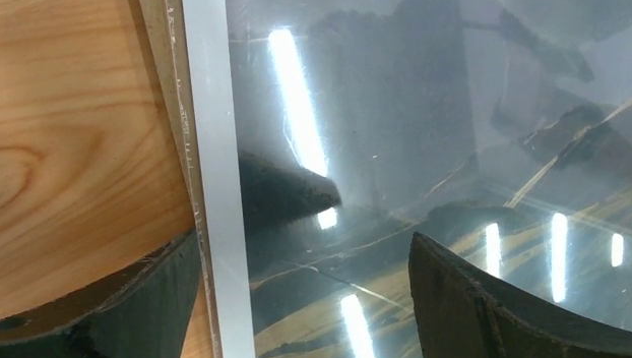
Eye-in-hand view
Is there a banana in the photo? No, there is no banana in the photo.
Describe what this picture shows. Two dark gripper fingers are over a shiny, reflective dark panel with a pale strip along its edge, next to a wood-grain surface.
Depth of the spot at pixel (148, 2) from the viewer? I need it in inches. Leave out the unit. 4.8
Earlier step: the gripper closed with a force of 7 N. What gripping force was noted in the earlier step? 7 N
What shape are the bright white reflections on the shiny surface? Long, thin strips
